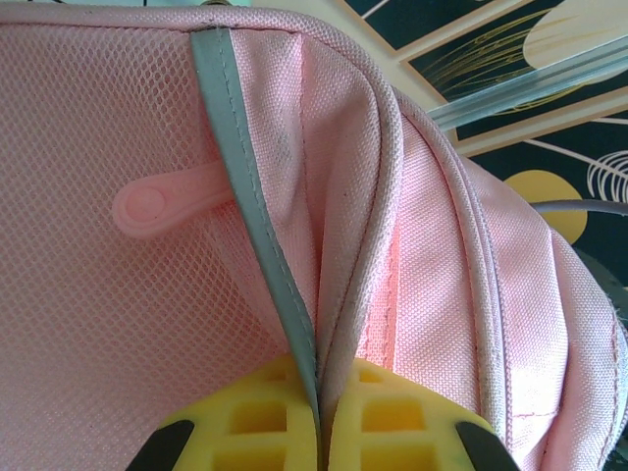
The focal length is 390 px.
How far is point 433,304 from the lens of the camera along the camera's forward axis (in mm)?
112

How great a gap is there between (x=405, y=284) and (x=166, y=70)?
0.089 meters

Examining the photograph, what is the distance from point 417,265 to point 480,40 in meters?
0.685

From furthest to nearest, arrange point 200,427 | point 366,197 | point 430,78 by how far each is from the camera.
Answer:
point 430,78 > point 366,197 > point 200,427

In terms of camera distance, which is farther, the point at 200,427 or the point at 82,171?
the point at 82,171

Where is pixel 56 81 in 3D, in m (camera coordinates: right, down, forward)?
(-0.072, -0.044, 0.108)

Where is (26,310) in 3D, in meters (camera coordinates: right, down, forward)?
(-0.082, 0.021, 0.110)

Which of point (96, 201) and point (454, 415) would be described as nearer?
point (454, 415)

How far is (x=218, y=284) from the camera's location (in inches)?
4.30

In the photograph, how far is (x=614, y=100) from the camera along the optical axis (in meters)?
0.701

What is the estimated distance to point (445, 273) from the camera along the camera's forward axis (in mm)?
114

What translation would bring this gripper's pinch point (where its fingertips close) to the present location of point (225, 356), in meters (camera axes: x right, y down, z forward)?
(-0.026, -0.001, 0.015)

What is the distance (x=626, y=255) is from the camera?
674 millimetres

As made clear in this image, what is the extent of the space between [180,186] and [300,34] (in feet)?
0.171

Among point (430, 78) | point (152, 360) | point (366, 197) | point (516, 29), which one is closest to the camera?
point (366, 197)

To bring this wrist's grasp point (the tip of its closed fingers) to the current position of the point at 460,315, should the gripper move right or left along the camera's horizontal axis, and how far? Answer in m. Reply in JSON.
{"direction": "right", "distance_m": 0.041}

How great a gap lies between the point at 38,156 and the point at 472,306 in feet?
0.435

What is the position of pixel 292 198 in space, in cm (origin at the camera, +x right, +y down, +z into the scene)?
(-0.5, -1.0, 10.3)

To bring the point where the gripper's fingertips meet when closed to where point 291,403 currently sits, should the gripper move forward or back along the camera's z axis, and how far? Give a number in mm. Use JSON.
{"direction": "back", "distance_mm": 25}

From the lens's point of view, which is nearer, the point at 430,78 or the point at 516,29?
the point at 516,29

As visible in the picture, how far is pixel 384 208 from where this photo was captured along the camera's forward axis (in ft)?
0.285

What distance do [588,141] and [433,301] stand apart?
0.803 meters

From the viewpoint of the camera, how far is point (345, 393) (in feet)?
0.233

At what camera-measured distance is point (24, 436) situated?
0.348 ft

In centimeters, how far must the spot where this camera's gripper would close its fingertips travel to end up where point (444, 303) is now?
4.4

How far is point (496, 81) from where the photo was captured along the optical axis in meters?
0.779

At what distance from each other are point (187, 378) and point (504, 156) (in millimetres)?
854
